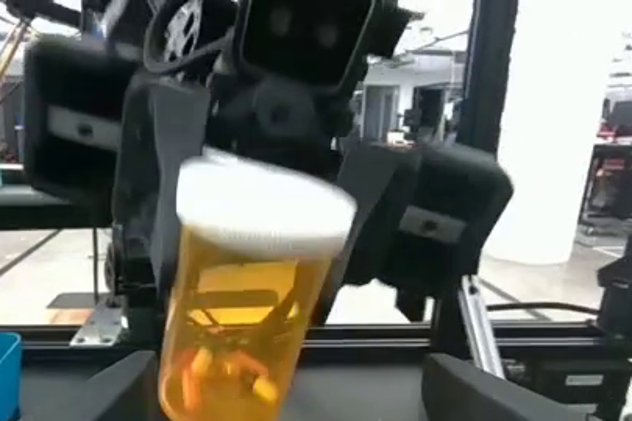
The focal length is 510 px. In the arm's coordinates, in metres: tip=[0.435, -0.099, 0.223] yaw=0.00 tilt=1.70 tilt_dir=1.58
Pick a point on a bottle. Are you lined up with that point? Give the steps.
Bottle: pixel (236, 312)
Going straight down, the gripper lands: below the image
Offset right in the image ≈ -0.013 m
Offset up in the image ≈ 0.015 m
Image right, in the arm's axes = (cos(yaw), sin(yaw)) = (cos(0.00), sin(0.00)) = (1.000, 0.000)
Image up, in the arm's axes = (-sin(yaw), cos(yaw)) = (0.000, 1.000)
Move = offset right × image right + offset up × image up = -0.013 × (1.000, 0.000) + 0.015 × (0.000, 1.000) = (-0.013, 0.015) m
Target = tip + move = (0.435, -0.099) + (-0.013, 0.015) = (0.422, -0.084) m
Length of the move = √((-0.013)² + 0.015²) = 0.01985 m
Lined up (within 0.02 m)? 0.01985 < 0.02, so yes
